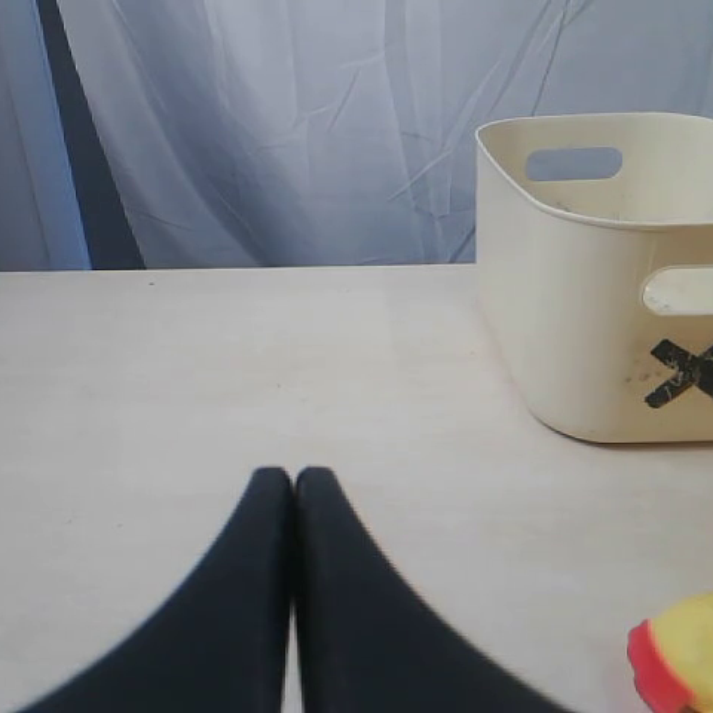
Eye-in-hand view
The left-right offset of the rubber chicken with respect to the end effector is 6 inches to the right.
To line up on the rubber chicken, the camera view shows the gripper should go down.
The approach-axis offset between the TCP and the rubber chicken is 5 inches.
